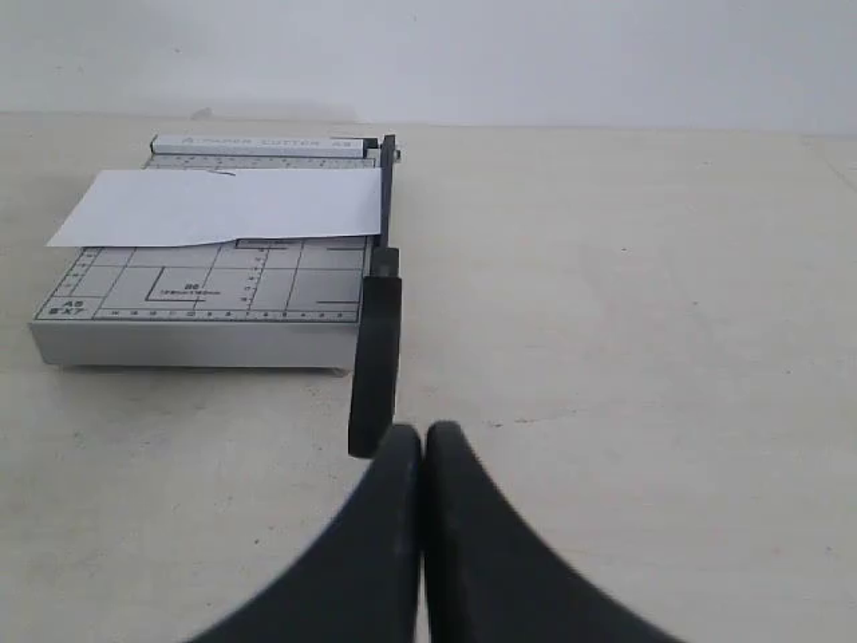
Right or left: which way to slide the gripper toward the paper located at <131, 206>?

left

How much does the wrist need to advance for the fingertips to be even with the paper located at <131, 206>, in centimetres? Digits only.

34

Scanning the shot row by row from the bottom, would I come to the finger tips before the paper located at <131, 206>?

yes

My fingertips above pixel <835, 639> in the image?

yes

